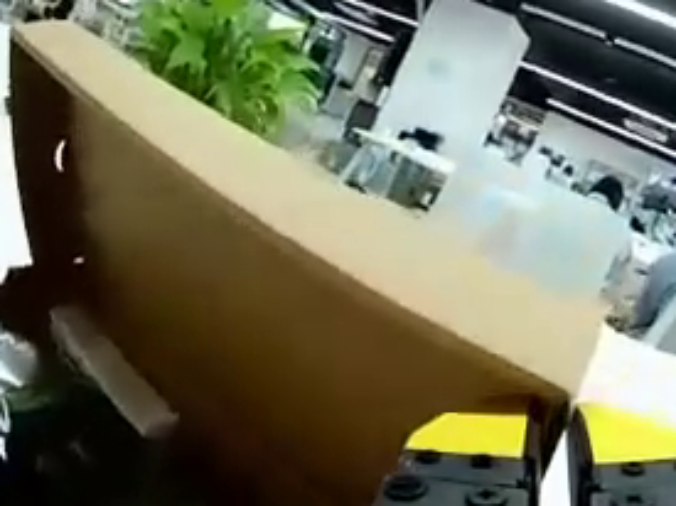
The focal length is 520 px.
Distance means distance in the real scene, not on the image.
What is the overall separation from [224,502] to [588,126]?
15.321 ft

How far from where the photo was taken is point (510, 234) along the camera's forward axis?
3.860 feet

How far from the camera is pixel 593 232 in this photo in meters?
1.097

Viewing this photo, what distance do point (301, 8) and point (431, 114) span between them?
178.6 cm

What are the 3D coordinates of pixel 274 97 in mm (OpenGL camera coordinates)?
(-112, 241, -809)

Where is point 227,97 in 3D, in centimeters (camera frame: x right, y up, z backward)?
(-18.0, 22.3, -75.7)

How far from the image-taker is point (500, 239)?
1184 millimetres

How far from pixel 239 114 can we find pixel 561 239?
0.781 metres

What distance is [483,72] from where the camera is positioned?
4.641 metres

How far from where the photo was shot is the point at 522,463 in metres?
0.080

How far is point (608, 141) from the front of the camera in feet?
13.379

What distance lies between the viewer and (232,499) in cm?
25.9

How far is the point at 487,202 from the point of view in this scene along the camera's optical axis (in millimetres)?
1209

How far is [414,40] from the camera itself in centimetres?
473.4

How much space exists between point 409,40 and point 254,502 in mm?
5045

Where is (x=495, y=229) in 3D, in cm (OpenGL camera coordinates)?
(37.5, 5.4, -119.3)
